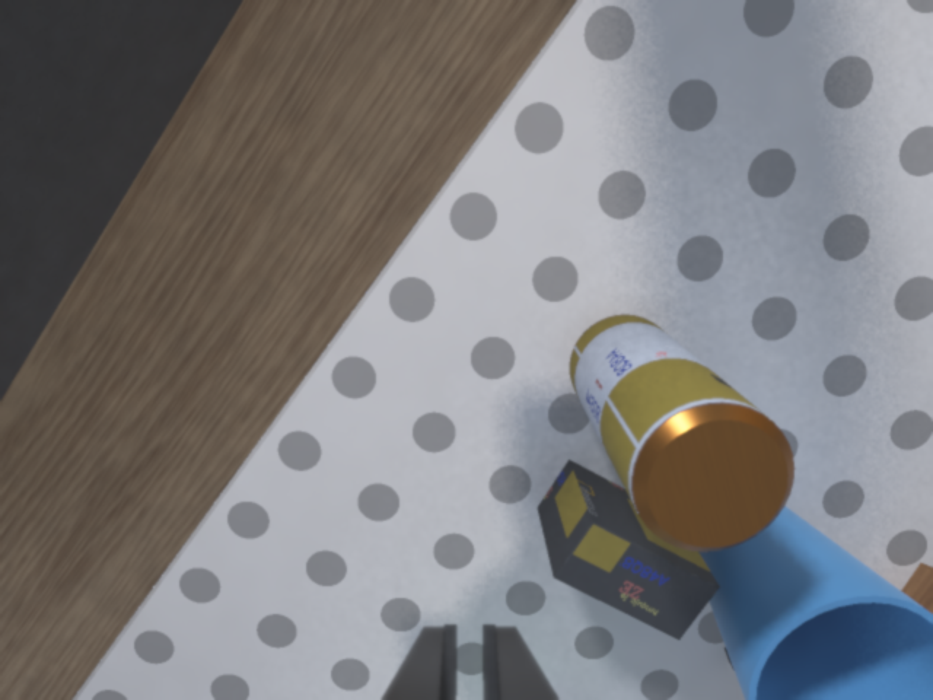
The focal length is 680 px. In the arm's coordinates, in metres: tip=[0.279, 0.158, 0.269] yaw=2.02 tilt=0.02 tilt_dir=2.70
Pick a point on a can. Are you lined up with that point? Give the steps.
Can: at (680, 436)
Going straight down, the gripper lands at: (460, 328)
Offset right in the picture ~ 0.068 m
Offset up in the picture ~ -0.003 m
Picture right, in the arm's axes = (cos(yaw), sin(yaw)) = (cos(2.02), sin(2.02)) = (-0.434, 0.901)
Picture up, in the arm's axes = (-sin(yaw), cos(yaw)) = (-0.901, -0.434)
Move = offset right * picture right + offset up * picture up = 0.068 * (-0.434, 0.901) + (-0.003) * (-0.901, -0.434) = (-0.027, 0.063) m
Goal = tip + move = (0.279, 0.158) + (-0.027, 0.063) = (0.252, 0.221) m
Distance to move = sqrt((-0.027)**2 + 0.063**2) = 0.069 m
Lined up (within 0.02 m)? 0.069 >= 0.02, so no
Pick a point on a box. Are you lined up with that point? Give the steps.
Box: at (620, 553)
Going straight down, the gripper lands at: (460, 328)
Offset right in the picture ~ 0.070 m
Offset up in the picture ~ -0.087 m
Picture right, in the arm's axes = (cos(yaw), sin(yaw)) = (cos(2.02), sin(2.02)) = (-0.434, 0.901)
Picture up, in the arm's axes = (-sin(yaw), cos(yaw)) = (-0.901, -0.434)
Move = offset right * picture right + offset up * picture up = 0.070 * (-0.434, 0.901) + (-0.087) * (-0.901, -0.434) = (0.048, 0.101) m
Goal = tip + move = (0.279, 0.158) + (0.048, 0.101) = (0.327, 0.259) m
Distance to move = sqrt(0.048**2 + 0.101**2) = 0.112 m
Lined up (within 0.02 m)? 0.112 >= 0.02, so no
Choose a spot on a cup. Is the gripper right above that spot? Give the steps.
Cup: at (827, 643)
Going straight down, the gripper lands at: (460, 328)
Offset right in the picture ~ 0.178 m
Offset up in the picture ~ -0.148 m
Picture right, in the arm's axes = (cos(yaw), sin(yaw)) = (cos(2.02), sin(2.02)) = (-0.434, 0.901)
Picture up, in the arm's axes = (-sin(yaw), cos(yaw)) = (-0.901, -0.434)
Move = offset right * picture right + offset up * picture up = 0.178 * (-0.434, 0.901) + (-0.148) * (-0.901, -0.434) = (0.056, 0.225) m
Goal = tip + move = (0.279, 0.158) + (0.056, 0.225) = (0.335, 0.383) m
Distance to move = sqrt(0.056**2 + 0.225**2) = 0.232 m
Lined up (within 0.02 m)? 0.232 >= 0.02, so no
